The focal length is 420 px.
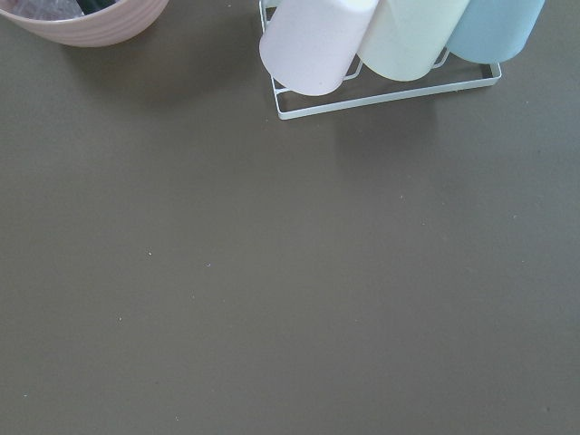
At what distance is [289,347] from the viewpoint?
15.29 inches

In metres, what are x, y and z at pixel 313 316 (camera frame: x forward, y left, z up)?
(0.393, -0.021, -0.090)

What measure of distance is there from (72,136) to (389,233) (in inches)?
13.14

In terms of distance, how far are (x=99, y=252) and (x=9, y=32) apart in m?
0.268

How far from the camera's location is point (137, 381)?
385 millimetres

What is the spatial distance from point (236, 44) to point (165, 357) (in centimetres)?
32.2

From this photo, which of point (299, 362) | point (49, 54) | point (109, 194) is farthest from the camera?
point (49, 54)

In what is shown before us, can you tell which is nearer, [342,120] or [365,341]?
[365,341]

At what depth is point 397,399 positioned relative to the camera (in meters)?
0.378

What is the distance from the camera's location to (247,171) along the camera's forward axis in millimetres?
420

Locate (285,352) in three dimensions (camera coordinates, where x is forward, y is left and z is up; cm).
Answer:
(38.8, 0.4, -12.2)

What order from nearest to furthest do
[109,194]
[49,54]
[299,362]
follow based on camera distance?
1. [299,362]
2. [109,194]
3. [49,54]

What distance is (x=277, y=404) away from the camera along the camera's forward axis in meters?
0.379

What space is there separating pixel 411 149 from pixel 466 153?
5.4 cm

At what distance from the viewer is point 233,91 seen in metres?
0.436

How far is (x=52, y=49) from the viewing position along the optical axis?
448 mm

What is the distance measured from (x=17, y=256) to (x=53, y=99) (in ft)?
0.543

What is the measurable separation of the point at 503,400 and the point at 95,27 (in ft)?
1.616

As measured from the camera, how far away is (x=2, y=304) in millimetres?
400

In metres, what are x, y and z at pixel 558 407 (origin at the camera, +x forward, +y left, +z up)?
(0.375, -0.240, -0.168)

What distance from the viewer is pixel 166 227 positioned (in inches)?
16.18

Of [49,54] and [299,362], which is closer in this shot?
[299,362]

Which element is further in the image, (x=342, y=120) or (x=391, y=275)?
(x=342, y=120)
